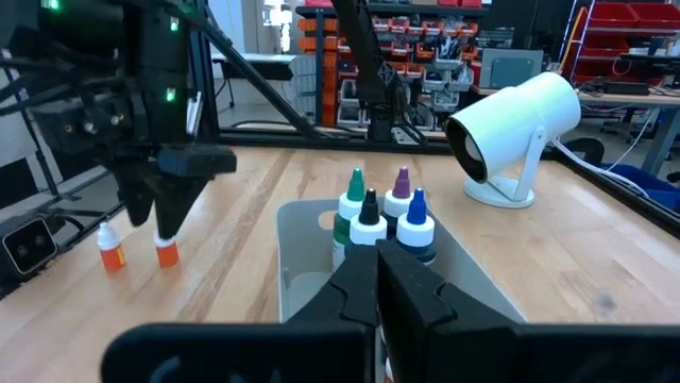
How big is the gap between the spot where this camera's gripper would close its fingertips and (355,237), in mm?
138

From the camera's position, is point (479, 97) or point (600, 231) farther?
point (479, 97)

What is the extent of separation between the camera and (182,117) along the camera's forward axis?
1.035 feet

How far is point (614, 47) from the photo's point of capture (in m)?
3.160

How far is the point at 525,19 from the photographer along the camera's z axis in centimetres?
324.5

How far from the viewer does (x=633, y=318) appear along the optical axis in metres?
0.303

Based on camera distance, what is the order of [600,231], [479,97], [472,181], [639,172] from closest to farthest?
[600,231], [472,181], [479,97], [639,172]

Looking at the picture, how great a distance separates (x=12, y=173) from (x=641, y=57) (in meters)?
4.818

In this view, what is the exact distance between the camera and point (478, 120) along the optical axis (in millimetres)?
452

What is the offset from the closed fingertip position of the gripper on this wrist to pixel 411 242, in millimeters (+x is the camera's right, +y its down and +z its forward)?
(39, 16, 136)

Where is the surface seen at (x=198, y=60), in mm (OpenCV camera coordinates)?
(-267, -248, 638)

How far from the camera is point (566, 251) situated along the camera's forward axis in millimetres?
395

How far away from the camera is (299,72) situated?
8.136ft

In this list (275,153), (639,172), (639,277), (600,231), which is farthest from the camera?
(639,172)

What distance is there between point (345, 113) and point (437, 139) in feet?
5.620

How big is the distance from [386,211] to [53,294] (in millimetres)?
309

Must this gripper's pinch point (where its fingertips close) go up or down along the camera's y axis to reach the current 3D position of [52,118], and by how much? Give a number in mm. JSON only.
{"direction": "up", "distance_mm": 72}

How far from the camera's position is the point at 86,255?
1.190 ft

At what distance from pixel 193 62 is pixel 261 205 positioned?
35.2cm

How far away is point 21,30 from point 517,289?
0.449m

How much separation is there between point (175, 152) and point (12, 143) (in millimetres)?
2429

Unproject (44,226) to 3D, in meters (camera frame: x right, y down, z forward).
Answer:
(-0.295, 0.033, 0.338)

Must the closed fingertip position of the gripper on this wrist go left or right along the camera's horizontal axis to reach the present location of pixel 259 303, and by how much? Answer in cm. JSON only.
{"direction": "left", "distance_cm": 8.4}

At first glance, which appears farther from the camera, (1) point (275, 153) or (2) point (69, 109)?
(1) point (275, 153)

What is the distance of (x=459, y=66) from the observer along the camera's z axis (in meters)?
2.015

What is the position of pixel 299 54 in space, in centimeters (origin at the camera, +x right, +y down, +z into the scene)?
(-31.0, -100.7, 250.4)

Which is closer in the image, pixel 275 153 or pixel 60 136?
pixel 60 136
